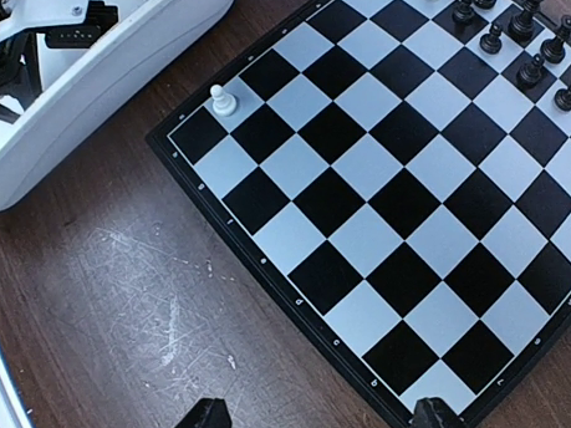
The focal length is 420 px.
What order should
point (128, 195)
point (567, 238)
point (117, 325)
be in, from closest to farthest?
point (567, 238) < point (117, 325) < point (128, 195)

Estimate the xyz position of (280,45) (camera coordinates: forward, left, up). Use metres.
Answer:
(0.281, 0.004, 0.118)

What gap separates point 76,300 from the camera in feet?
0.931

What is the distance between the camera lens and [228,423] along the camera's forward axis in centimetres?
9.6

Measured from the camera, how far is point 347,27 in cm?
27.5

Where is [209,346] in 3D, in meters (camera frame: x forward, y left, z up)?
(0.258, 0.049, -0.084)

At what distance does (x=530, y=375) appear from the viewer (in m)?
0.215

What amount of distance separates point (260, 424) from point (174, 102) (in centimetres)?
23.4

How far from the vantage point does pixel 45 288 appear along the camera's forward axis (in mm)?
292

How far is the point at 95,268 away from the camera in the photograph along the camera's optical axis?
0.940 ft

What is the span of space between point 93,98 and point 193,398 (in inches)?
8.29

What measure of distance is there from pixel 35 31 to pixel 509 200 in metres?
0.332

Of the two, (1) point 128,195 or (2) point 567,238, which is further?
(1) point 128,195

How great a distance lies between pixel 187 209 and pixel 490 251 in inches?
7.69

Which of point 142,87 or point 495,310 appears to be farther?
point 142,87

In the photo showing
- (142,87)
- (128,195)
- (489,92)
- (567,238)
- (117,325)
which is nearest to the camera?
(567,238)

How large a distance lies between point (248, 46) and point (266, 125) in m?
0.081

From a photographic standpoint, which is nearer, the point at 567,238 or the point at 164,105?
the point at 567,238

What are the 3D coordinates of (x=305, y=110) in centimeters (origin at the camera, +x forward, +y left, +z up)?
(26.5, -1.2, 6.6)

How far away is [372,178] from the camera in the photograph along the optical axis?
0.246m

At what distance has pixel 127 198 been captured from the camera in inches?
11.57

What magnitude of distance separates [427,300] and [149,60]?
242 millimetres

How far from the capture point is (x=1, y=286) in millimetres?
301
